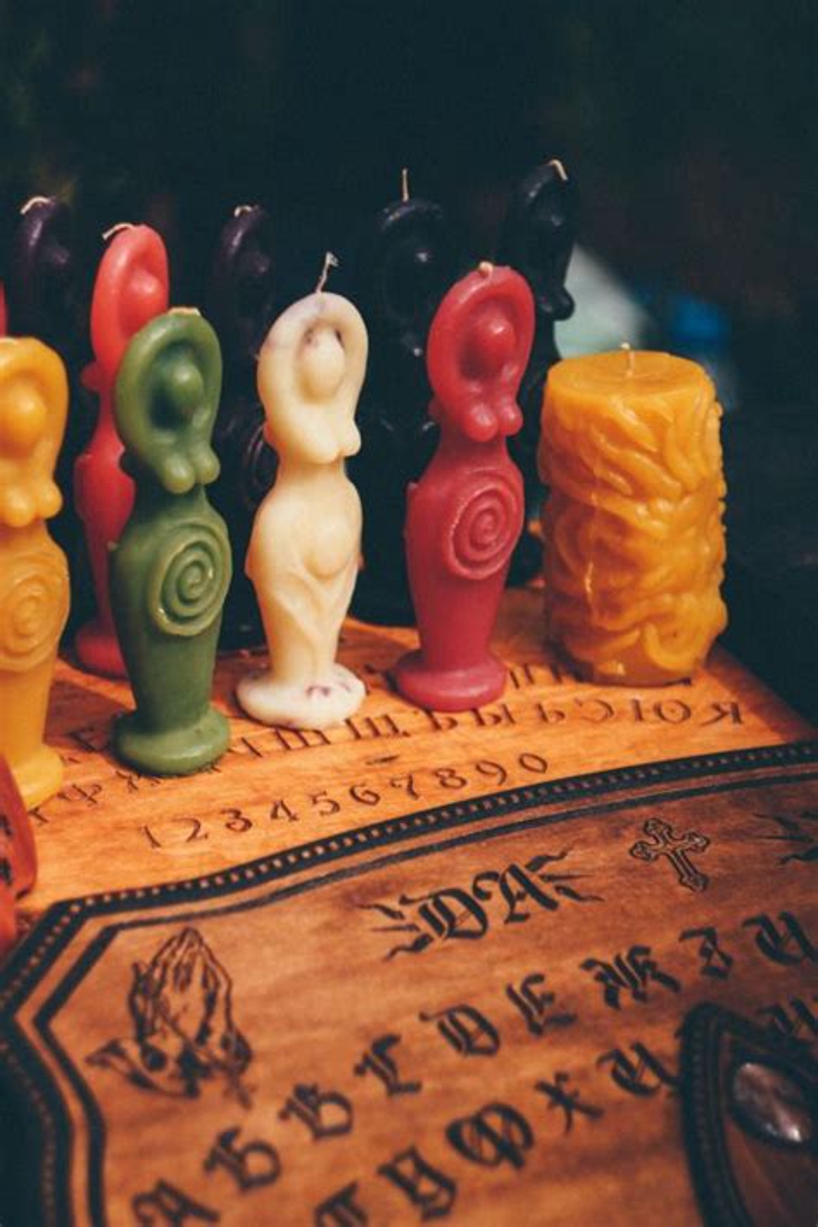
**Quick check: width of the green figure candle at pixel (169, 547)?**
Around 2.9 centimetres across.

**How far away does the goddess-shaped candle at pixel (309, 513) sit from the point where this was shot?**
It's roughly 64.0 centimetres from the lens.

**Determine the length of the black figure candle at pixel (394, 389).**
It measures roughly 12.5 centimetres.

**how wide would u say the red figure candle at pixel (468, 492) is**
Maybe 2.9 centimetres.

